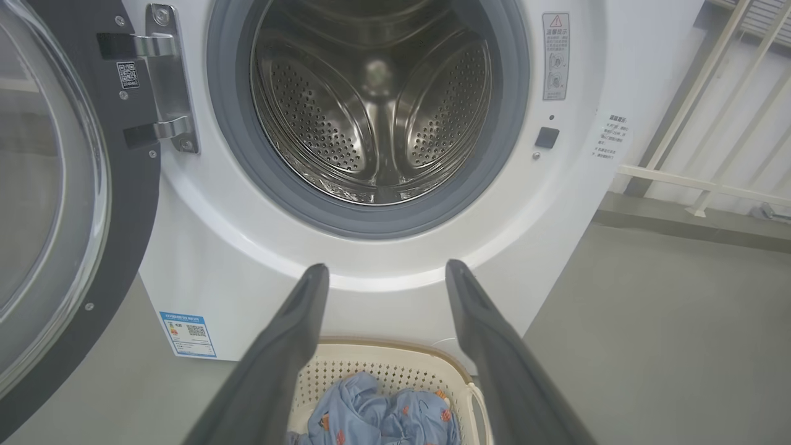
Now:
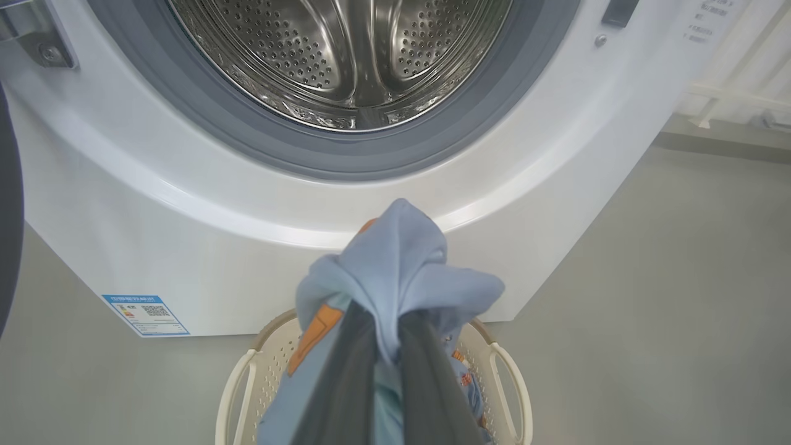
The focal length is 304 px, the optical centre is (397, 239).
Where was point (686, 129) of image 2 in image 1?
[684, 217]
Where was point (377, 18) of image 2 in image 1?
[396, 124]
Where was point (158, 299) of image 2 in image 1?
[202, 320]
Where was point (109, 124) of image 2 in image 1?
[209, 189]
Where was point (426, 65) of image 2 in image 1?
[433, 158]
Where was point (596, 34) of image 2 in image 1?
[532, 151]
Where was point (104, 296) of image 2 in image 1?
[160, 314]
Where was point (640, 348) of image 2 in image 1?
[625, 417]
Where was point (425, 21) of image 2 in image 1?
[433, 127]
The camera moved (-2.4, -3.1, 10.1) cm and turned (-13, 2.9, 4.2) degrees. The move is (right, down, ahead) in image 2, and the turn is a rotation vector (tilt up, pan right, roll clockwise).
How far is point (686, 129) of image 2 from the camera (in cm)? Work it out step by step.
In image 1: (684, 217)
Lens distortion: too large to triangulate
Depth ≈ 127.9 cm
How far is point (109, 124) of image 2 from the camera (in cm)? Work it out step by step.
In image 1: (209, 189)
Lens distortion: too large to triangulate
Depth ≈ 22.7 cm
